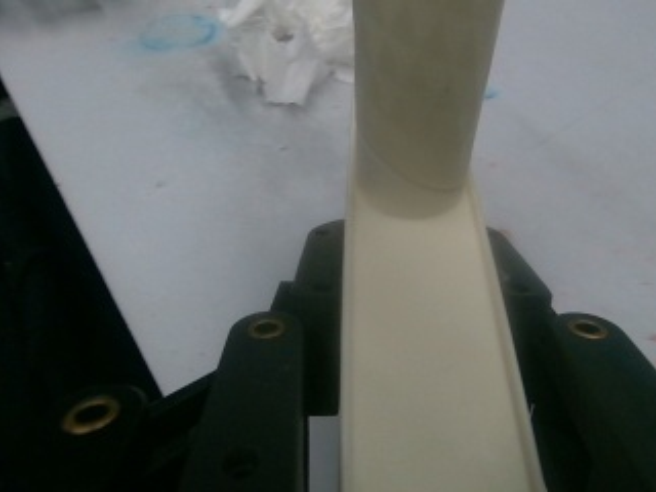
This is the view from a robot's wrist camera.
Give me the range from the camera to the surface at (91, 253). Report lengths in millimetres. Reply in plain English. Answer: From the viewpoint of this photo, the surface at (91, 253) is 206 mm away.
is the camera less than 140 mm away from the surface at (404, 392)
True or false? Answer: true
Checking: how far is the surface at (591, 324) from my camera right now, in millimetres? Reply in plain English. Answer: The camera is separated from the surface at (591, 324) by 70 mm.
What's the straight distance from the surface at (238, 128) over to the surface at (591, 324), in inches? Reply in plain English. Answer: Between the surface at (238, 128) and the surface at (591, 324), the distance is 8 in.
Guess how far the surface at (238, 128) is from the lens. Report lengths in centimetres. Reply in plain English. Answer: Along the camera's viewing axis, the surface at (238, 128) is 25 cm out.
